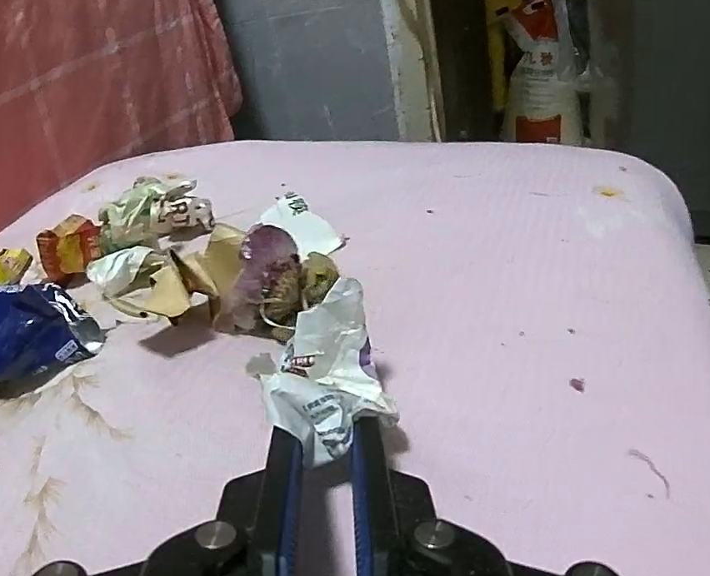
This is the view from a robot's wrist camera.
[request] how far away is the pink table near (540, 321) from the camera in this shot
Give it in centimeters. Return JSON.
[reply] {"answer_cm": 16.5}
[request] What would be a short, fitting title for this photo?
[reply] Gripper picking up crumpled litter
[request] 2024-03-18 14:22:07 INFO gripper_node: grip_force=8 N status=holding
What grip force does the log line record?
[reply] The log line records a grip force of 8 N.
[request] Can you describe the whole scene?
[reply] A black gripper holds a crumpled white wrapper over a pale pink, cloth-covered surface. Behind it and to the left is a pile of crumpled packaging and scraps in several colours. A reddish checked cloth, grey panels and a printed bag can be seen in the background.
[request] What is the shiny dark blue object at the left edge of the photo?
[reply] A crumpled wrapper or packet
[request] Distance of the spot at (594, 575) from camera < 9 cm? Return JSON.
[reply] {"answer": true}
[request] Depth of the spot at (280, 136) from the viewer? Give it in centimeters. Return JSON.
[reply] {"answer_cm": 74.9}
